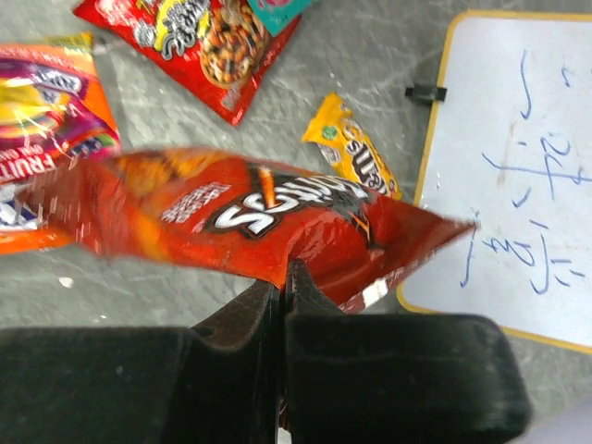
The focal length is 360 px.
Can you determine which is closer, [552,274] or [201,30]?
[201,30]

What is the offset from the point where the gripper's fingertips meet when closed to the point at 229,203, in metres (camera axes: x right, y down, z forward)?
(-0.028, -0.024, 0.003)

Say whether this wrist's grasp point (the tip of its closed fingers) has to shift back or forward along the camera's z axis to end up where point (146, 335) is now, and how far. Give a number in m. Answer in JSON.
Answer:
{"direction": "back", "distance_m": 0.116}

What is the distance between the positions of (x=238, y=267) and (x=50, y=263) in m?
0.267

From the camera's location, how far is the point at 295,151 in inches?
13.88

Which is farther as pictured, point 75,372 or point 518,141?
point 518,141

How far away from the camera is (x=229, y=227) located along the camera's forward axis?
13.8cm

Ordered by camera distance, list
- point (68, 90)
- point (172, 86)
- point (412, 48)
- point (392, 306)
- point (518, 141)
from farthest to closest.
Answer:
point (392, 306), point (412, 48), point (518, 141), point (172, 86), point (68, 90)

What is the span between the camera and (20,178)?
259 millimetres

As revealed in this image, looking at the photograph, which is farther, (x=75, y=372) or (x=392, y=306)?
(x=392, y=306)

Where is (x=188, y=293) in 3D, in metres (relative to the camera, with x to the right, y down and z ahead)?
(-0.109, 0.071, 0.345)

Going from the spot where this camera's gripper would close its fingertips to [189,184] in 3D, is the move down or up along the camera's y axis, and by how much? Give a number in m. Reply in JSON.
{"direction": "up", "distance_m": 0.033}

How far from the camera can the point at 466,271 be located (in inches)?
14.27

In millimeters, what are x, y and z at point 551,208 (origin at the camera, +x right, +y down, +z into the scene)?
(233, -10, 338)

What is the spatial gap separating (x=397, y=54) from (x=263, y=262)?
1.063 ft

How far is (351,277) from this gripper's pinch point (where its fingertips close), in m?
0.028

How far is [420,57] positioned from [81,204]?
1.120 feet

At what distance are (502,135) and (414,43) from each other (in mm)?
128

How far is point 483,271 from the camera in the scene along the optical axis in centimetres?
35.8

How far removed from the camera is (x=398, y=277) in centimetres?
17.3

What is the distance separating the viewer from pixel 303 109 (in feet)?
1.143

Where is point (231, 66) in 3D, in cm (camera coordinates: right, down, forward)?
(-5.9, -12.6, 29.9)

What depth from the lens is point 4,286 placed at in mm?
300

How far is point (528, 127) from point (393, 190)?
0.445 ft

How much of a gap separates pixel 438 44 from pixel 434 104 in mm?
75

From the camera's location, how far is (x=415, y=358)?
0.106 feet

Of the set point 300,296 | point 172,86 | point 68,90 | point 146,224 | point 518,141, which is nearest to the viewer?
point 300,296
